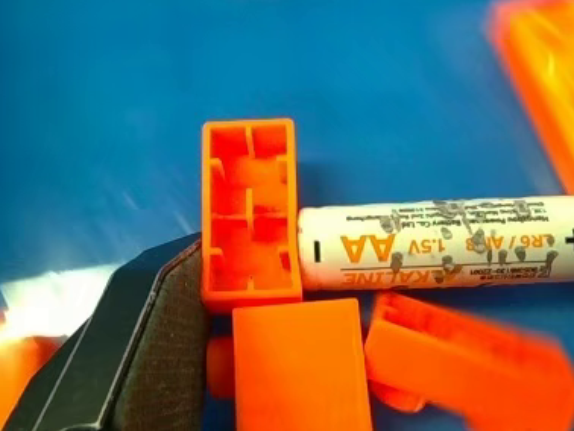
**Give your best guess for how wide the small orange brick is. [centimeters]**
Looks like 1.5 cm.

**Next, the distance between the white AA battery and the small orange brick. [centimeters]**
I get 3.3 cm.

